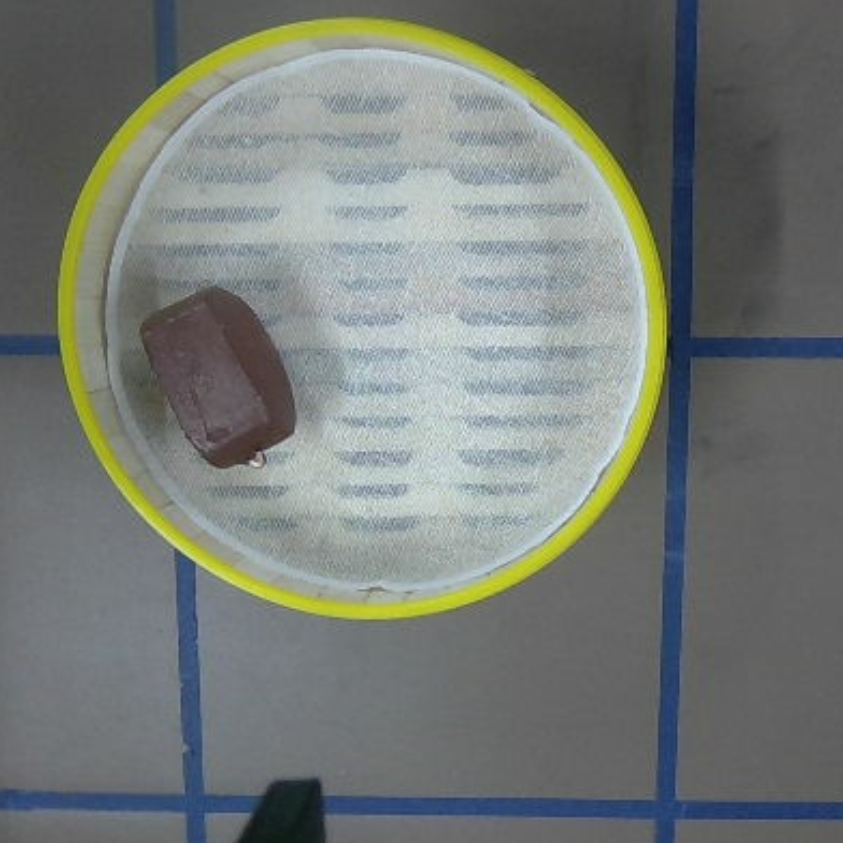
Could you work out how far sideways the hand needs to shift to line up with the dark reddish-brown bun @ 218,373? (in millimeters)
Left 131 millimeters
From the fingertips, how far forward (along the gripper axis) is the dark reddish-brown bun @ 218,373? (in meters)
0.204 meters
